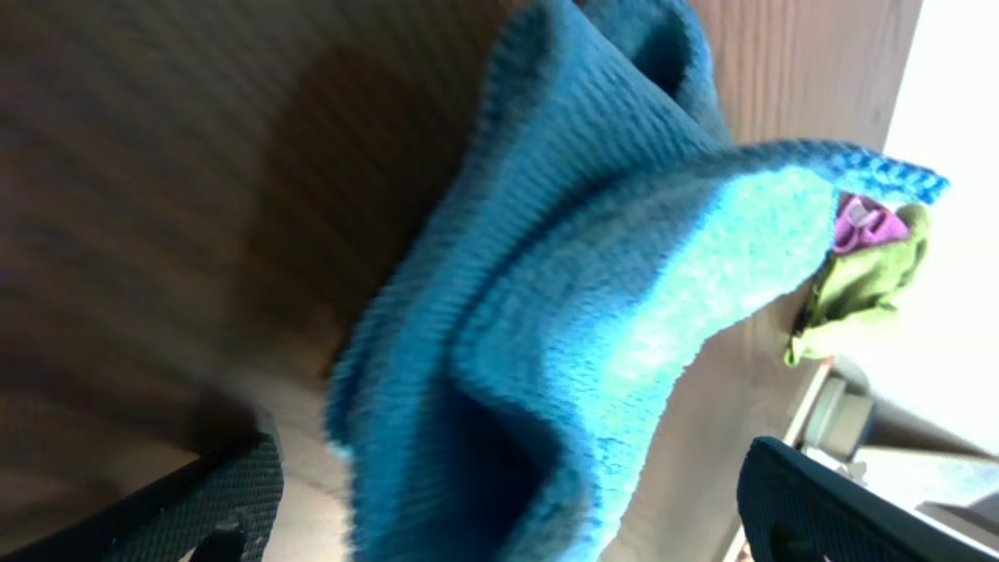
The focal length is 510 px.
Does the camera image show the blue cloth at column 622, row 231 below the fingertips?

no

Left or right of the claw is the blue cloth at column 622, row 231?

right

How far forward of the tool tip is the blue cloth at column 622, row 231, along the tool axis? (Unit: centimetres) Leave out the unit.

1.7

